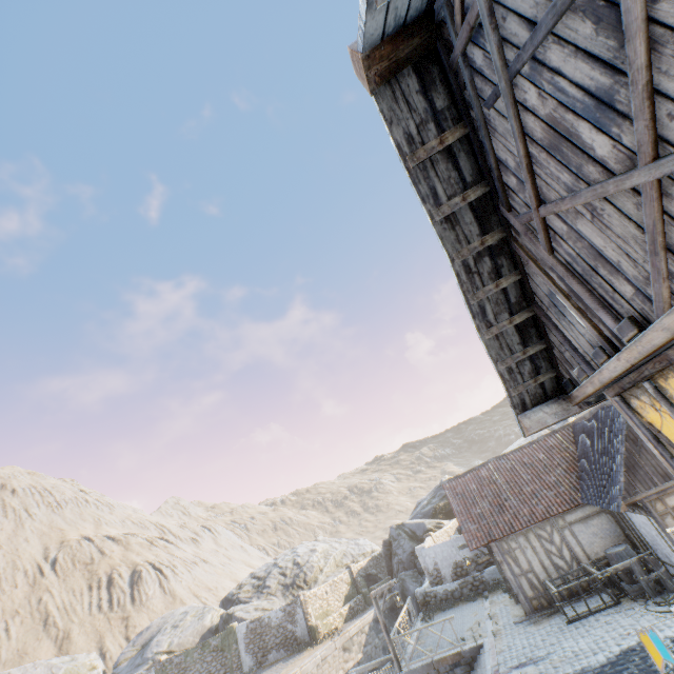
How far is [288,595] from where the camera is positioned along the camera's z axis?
32.3 metres

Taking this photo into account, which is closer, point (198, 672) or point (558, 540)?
point (558, 540)

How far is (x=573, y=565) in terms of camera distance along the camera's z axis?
14312 millimetres

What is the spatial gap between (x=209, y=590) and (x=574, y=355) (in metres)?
70.1

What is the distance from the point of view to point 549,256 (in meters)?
2.92

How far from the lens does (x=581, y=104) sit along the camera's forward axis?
74.2 inches

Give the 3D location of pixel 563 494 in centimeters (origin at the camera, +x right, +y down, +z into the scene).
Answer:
(1047, 726, 1555)

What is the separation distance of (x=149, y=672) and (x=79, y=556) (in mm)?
44443

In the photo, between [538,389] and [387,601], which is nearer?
[538,389]

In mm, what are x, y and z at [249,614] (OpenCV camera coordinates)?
(-7620, 24047, 29203)

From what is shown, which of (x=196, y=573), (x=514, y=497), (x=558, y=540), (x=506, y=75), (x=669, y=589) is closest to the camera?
(x=506, y=75)

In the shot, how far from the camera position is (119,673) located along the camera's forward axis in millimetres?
28516

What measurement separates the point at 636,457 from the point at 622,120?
14.4m

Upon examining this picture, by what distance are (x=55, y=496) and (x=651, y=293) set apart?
347 ft

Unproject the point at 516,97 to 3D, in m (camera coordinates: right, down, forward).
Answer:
(1.24, -1.66, 2.33)

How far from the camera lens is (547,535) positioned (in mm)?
14961

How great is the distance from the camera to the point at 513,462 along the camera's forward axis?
60.2 feet

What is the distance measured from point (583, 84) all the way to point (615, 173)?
0.51 meters

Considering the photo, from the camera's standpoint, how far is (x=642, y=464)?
11562 millimetres

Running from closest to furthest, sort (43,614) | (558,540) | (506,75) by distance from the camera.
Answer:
(506,75), (558,540), (43,614)

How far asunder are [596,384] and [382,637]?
31.6 metres

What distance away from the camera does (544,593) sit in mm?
14281

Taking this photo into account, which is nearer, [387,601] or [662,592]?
[662,592]
